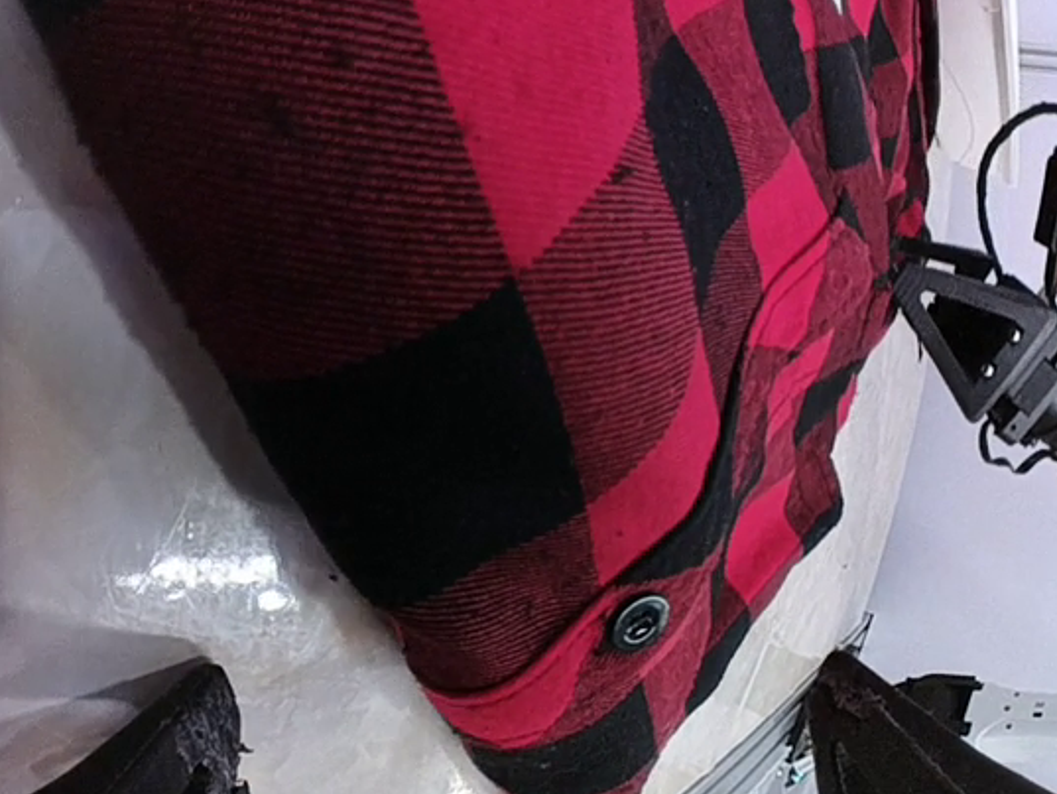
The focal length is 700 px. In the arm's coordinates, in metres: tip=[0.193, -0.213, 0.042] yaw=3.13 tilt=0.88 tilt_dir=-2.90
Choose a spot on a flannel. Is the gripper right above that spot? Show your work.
Flannel: at (518, 190)
Where the gripper would land: (483, 683)
Error right in the image ≈ -0.004 m
Error up in the image ≈ 0.072 m
Image right, in the arm's axes = (cos(yaw), sin(yaw)) = (cos(3.13), sin(3.13)) = (-1.000, 0.012)
Image up, in the arm's axes = (-sin(yaw), cos(yaw)) = (-0.012, -1.000)
Move = error right × image right + error up × image up = -0.004 × (-1.000, 0.012) + 0.072 × (-0.012, -1.000) = (0.003, -0.072) m
New position = tip + move = (0.193, -0.213) + (0.003, -0.072) = (0.196, -0.285) m
Length of the move = √(0.003² + (-0.072)²) = 0.072 m
Lined up (within 0.02 m)? 0.072 ≥ 0.02, so no
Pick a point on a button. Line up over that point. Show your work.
Button: at (636, 625)
Where the gripper would land: (483, 683)
Error right in the image ≈ 0.026 m
Error up in the image ≈ 0.001 m
Image right, in the arm's axes = (cos(yaw), sin(yaw)) = (cos(3.13), sin(3.13)) = (-1.000, 0.012)
Image up, in the arm's axes = (-sin(yaw), cos(yaw)) = (-0.012, -1.000)
Move = error right × image right + error up × image up = 0.026 × (-1.000, 0.012) + 0.001 × (-0.012, -1.000) = (-0.026, -0.001) m
New position = tip + move = (0.193, -0.213) + (-0.026, -0.001) = (0.167, -0.214) m
Length of the move = √((-0.026)² + (-0.001)²) = 0.026 m
Lined up to begin with (within 0.02 m)? 0.026 ≥ 0.02, so no
